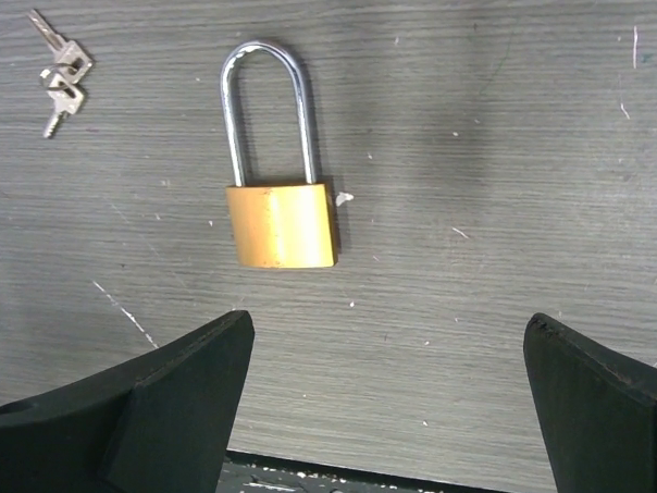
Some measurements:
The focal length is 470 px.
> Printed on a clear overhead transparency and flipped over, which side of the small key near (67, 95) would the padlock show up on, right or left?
left
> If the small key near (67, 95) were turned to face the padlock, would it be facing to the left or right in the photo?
right
